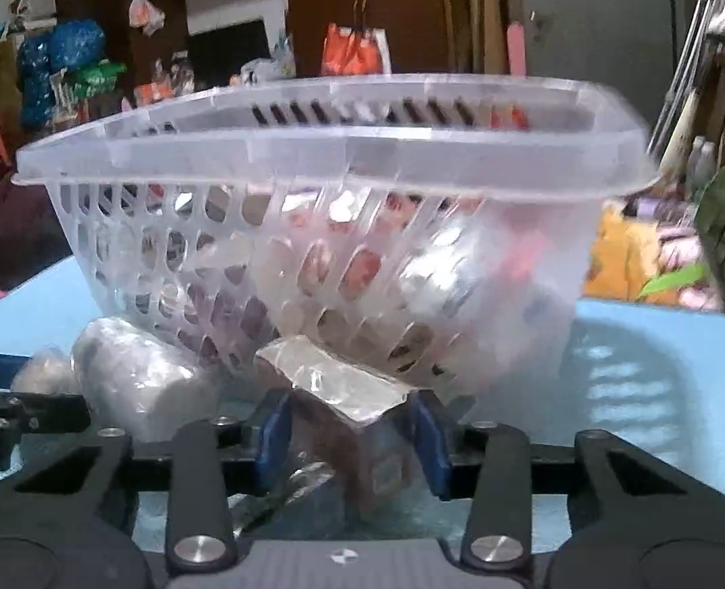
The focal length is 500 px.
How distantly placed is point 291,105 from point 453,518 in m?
0.278

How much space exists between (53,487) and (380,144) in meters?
0.110

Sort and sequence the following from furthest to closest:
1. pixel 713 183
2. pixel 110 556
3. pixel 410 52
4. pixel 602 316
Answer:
pixel 410 52 → pixel 713 183 → pixel 602 316 → pixel 110 556

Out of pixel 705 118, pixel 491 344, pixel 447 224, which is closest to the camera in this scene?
pixel 447 224

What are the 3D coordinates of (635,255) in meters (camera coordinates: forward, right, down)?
(0.807, 0.487, -0.066)

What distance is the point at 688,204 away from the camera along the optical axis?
3.576 ft

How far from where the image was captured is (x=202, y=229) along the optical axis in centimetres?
18.1

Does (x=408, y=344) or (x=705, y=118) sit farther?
(x=705, y=118)

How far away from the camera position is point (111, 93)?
2.655 meters

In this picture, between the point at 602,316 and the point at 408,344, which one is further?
the point at 602,316

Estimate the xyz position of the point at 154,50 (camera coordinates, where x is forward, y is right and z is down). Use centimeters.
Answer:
(277.8, -133.1, -156.4)

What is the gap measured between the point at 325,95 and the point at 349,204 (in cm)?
19.7

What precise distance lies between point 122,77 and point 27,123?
0.744 m

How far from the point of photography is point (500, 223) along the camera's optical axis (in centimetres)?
14.1

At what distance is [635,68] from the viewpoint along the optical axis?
202.4cm

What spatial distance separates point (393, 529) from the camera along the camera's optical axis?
16.6 cm

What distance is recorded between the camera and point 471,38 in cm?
222.9

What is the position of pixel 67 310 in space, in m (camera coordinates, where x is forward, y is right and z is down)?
(0.333, -0.221, 0.013)

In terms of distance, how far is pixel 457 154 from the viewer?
0.122 metres

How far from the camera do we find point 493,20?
219.5 centimetres

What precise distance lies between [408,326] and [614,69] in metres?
2.501

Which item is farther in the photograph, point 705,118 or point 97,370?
point 705,118

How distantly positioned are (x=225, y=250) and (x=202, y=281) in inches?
0.91
